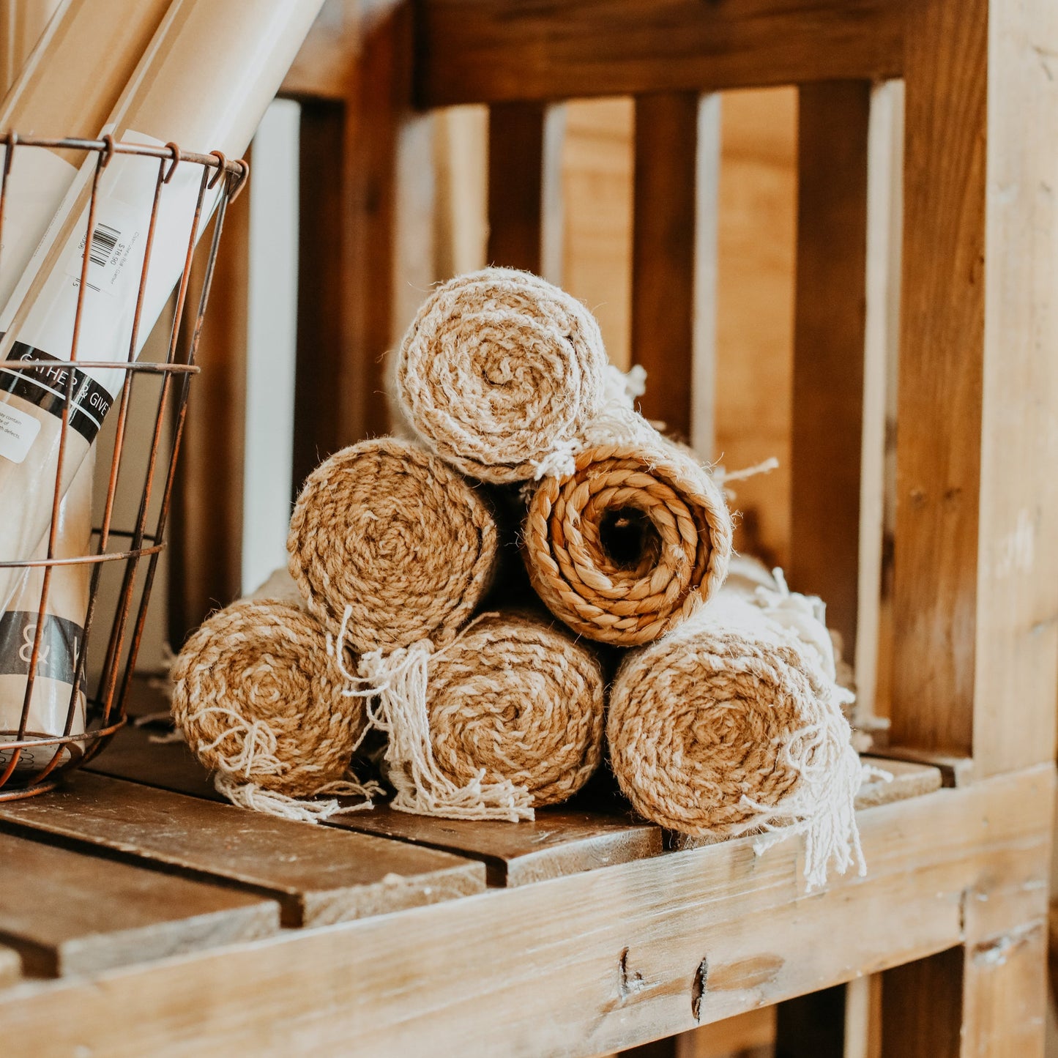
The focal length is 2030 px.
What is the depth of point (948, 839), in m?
1.016
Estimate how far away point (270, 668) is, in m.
0.876
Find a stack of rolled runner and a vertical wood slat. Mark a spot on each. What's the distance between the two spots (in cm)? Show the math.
Stack of rolled runner: pixel (584, 570), depth ≈ 84.7 cm
Vertical wood slat: pixel (827, 344), depth ≈ 113.5 cm
Gap in the image plane ≈ 18.8 cm
Depth gap = 113.5 - 84.7 = 28.8 cm
Total distance = √(gap in the image plane² + depth gap²) = √(18.8² + 28.8²) = 34.4 cm
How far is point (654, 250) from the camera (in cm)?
118.7
